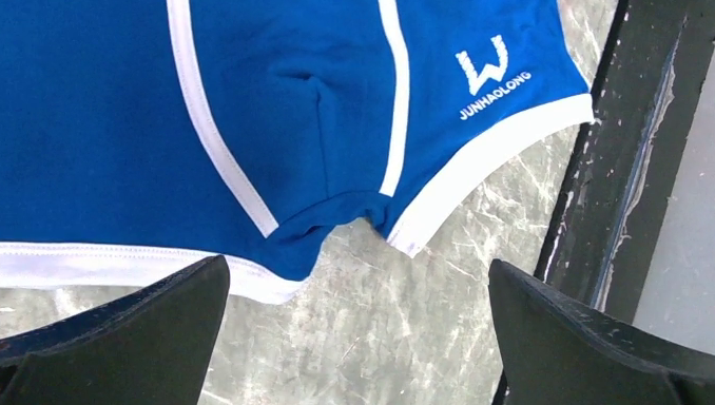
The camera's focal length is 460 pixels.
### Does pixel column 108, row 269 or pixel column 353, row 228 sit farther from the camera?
pixel column 353, row 228

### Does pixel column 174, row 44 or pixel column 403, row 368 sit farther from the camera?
pixel column 403, row 368

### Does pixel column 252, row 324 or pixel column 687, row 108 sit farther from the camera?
pixel column 687, row 108

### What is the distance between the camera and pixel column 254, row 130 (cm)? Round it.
approx. 22 centimetres

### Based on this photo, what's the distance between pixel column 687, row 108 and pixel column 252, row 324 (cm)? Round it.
approx. 39 centimetres

